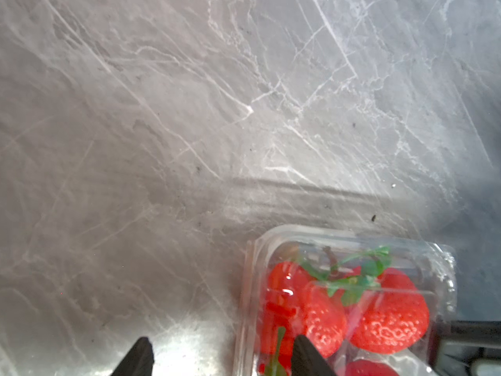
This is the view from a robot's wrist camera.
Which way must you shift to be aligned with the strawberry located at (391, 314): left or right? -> right
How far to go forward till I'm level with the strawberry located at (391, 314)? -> Approx. 29 millimeters.
